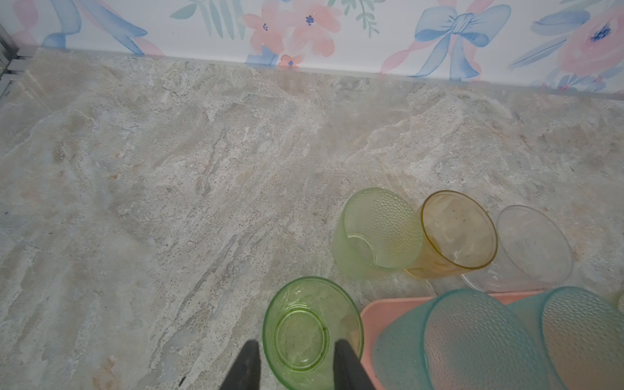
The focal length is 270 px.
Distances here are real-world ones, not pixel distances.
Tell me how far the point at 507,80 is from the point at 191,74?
57.1 cm

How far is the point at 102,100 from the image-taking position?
35.3cm

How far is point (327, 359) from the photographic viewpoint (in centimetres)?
25.4

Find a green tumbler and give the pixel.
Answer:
[312,305]

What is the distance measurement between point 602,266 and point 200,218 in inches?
19.93

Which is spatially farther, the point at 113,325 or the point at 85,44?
the point at 85,44

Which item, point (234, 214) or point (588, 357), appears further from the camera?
point (234, 214)

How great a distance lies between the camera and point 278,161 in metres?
0.35

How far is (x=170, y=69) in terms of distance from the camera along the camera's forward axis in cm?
39.8

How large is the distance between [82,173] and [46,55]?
212mm

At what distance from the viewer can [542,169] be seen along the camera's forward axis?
1.413 ft

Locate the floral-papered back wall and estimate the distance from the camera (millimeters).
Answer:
(337,4), 401 millimeters

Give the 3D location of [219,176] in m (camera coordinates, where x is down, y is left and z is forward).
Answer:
(-0.021, 0.114, 0.330)

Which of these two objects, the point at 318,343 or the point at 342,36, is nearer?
the point at 318,343

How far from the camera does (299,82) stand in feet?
1.41

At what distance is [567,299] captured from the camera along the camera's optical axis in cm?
19.7

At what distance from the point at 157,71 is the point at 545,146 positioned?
2.018 feet

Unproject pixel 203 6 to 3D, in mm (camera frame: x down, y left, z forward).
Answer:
(-251, 156, 382)

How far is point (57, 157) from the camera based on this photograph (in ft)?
1.00
